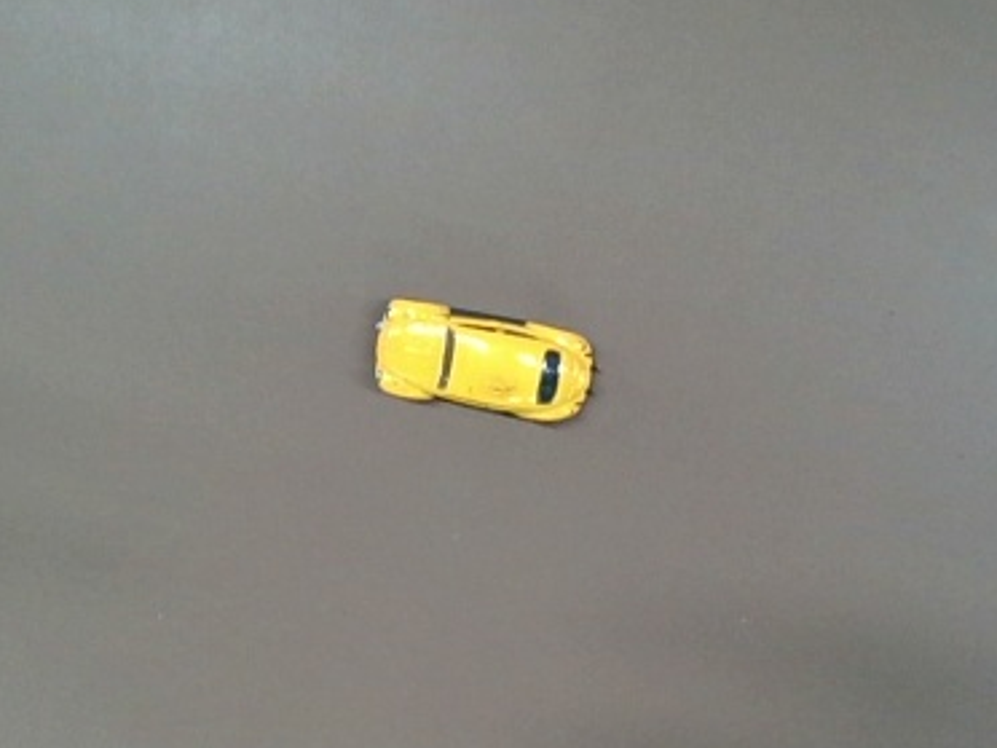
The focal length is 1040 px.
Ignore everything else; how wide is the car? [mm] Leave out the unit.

45

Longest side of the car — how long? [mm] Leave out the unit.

107

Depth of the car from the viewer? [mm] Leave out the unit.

504

